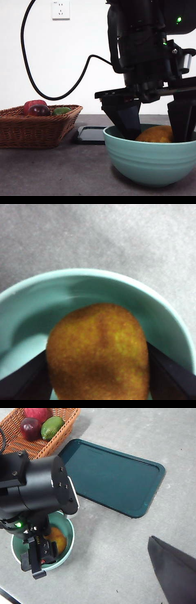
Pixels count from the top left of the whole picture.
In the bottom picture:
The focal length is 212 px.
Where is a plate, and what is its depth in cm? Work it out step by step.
Pixel: (113, 476)
Endpoints: (59, 453), (154, 494)
Span in pixels = √((154 − 59)² + (494 − 453)²) = 103 px
Physical span ≈ 27.0 cm
Distance from the camera = focal length × physical span / span in pixels = 212 × 27.0 / 103 = 55.6 cm
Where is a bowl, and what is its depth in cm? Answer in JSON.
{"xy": [67, 535], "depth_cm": 41.3}
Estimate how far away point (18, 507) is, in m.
0.251
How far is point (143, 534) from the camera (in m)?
0.430
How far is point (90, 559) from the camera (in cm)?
41.6
